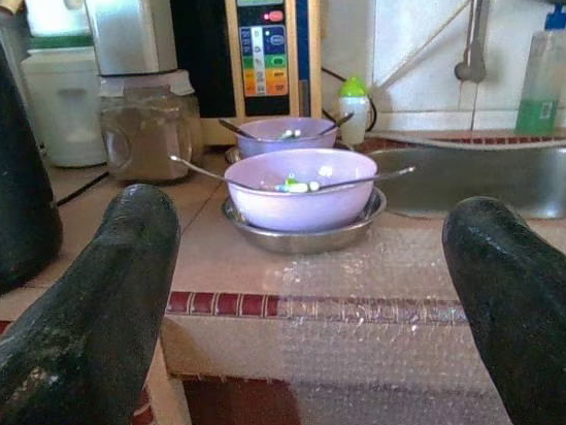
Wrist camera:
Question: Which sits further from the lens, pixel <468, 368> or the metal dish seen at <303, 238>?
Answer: The metal dish seen at <303, 238>

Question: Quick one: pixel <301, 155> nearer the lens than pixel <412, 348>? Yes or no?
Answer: No

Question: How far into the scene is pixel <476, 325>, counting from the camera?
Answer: About 87 mm

